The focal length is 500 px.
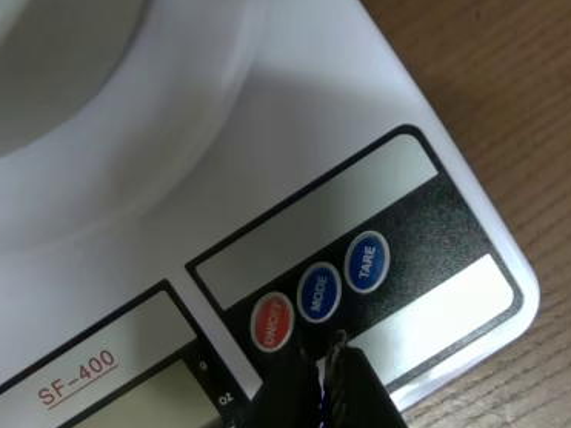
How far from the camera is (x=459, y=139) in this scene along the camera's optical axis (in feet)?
0.46

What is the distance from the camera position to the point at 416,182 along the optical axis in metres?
0.12

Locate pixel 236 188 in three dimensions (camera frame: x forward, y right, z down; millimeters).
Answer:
(126, -12, -6)

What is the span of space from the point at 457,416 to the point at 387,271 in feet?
0.17

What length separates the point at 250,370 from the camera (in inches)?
5.10

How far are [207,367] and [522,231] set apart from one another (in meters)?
0.09

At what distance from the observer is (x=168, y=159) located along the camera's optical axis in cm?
11.8

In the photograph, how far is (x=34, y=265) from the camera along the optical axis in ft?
0.44

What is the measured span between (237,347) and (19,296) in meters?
0.06

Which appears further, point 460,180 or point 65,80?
point 460,180

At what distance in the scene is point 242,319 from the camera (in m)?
0.13

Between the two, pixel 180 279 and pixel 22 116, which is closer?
pixel 22 116

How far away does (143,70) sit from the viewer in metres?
0.11

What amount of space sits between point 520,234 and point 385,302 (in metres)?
0.05

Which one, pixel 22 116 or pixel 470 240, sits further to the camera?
pixel 470 240

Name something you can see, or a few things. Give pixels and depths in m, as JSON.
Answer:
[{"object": "grey display", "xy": [137, 419], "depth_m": 0.133}]

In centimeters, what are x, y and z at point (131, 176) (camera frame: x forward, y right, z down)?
(11.9, -3.5, -0.9)

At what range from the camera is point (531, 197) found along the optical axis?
0.14m
